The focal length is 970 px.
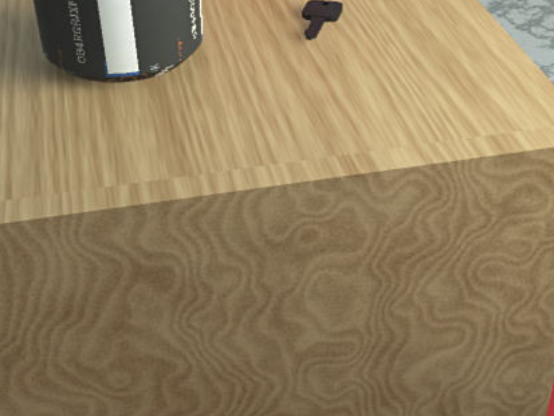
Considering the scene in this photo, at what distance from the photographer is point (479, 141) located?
0.392m

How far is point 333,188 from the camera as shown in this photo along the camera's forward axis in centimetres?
37.6

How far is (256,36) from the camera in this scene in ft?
1.556

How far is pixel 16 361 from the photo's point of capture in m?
0.393

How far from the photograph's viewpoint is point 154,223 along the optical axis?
0.368 metres

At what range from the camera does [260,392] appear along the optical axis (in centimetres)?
43.4

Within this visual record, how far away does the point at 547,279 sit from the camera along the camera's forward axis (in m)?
0.431

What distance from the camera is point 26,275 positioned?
14.56 inches

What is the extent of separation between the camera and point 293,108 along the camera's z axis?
1.371 ft
